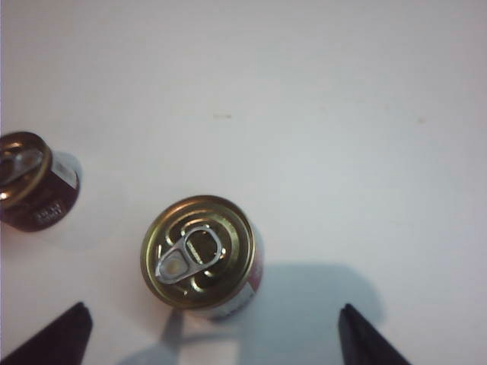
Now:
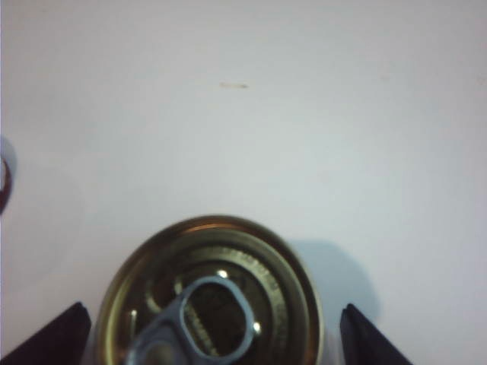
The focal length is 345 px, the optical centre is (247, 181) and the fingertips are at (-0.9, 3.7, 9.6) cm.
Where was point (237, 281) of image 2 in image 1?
[213, 229]
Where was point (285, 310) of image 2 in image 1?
[238, 241]
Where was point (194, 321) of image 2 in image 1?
[191, 249]
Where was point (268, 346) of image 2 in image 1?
[228, 259]
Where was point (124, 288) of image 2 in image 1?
[155, 232]
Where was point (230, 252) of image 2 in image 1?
[211, 214]
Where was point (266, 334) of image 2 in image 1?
[228, 253]
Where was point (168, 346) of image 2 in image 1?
[178, 260]
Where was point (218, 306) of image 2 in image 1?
[204, 242]
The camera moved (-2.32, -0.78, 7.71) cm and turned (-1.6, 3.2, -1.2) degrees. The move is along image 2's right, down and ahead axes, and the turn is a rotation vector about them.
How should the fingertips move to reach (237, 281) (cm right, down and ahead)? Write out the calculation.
Match in image 1: (213, 229)
Lens distortion: small
With the camera's turn undone = (213, 229) rotated by (1.6, -3.2, 1.2) degrees = (193, 219)
Parallax in y = 219 - 281 = -62 px
Pixels from centre = 219 - 181 = 38 px
Depth = (focal length * move down - pixels from centre * move ahead) / parallax = (345 * (-0.78) - 38 * 7.71) / (-62) = (-269.1 - 292.98) / (-62) = -562.08 / (-62) = 9.1 cm
Right of the camera = (x - centre x) * depth / focal length = (237 - 247) * 9.1 / 345 = -0.3 cm
Down from the camera = (y - centre y) * depth / focal length = (281 - 181) * 9.1 / 345 = 2.6 cm
Offset = (right, down, depth) - fingertips = (-0.3, 2.6, 9.1) - (-0.9, 3.7, 9.6) = (0.6, -1.1, -0.5) cm
Between the fingers? maybe
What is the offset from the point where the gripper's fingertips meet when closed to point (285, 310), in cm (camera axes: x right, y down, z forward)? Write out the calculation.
Match in image 1: (238, 241)
Lens distortion: small
With the camera's turn undone = (238, 241) rotated by (1.6, -3.2, 1.2) degrees = (218, 231)
Parallax in y = 231 - 310 = -79 px
Pixels from centre = 231 - 181 = 50 px
Depth = (focal length * move down - pixels from centre * move ahead) / parallax = (345 * (-0.78) - 50 * 7.71) / (-79) = (-269.1 - 385.5) / (-79) = -654.6 / (-79) = 8.3 cm
Right of the camera = (x - centre x) * depth / focal length = (285 - 247) * 8.3 / 345 = 0.9 cm
Down from the camera = (y - centre y) * depth / focal length = (310 - 181) * 8.3 / 345 = 3.1 cm
Offset = (right, down, depth) - fingertips = (0.9, 3.1, 8.3) - (-0.9, 3.7, 9.6) = (1.8, -0.6, -1.3) cm
Between the fingers? maybe
